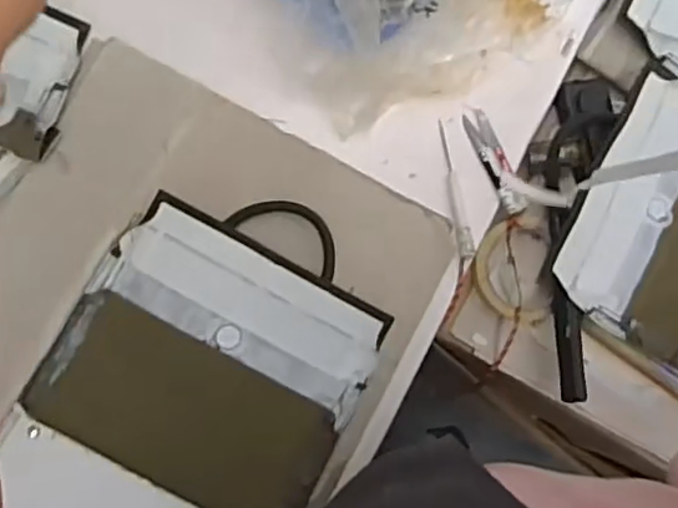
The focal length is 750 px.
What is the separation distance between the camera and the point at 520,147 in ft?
2.312

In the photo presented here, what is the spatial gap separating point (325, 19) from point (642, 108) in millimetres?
309

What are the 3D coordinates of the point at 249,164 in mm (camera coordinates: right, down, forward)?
(-79, -80, 680)

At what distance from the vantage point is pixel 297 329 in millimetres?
658

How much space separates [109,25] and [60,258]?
215 millimetres

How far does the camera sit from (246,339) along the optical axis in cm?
65.7

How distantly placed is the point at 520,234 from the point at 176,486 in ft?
1.251

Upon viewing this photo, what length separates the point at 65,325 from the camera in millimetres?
658

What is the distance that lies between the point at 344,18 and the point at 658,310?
38.9 centimetres

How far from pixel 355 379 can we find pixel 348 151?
0.676 feet

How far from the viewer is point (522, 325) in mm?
705

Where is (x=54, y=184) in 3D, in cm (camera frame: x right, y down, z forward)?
(-24.6, -6.0, 66.8)

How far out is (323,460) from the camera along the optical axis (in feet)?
2.113

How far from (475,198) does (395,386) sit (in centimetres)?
18.6

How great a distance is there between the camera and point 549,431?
0.883 meters

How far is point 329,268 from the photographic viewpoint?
0.669m

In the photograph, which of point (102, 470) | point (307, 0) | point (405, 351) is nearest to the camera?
point (307, 0)

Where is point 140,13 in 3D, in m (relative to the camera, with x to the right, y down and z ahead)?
(-0.182, -0.222, 0.704)

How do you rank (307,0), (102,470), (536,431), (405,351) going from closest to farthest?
1. (307,0)
2. (405,351)
3. (102,470)
4. (536,431)

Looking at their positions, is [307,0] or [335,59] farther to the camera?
[335,59]

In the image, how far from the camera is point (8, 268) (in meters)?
0.662

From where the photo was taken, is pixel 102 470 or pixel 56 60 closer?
pixel 56 60

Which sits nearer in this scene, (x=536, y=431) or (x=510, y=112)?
(x=510, y=112)
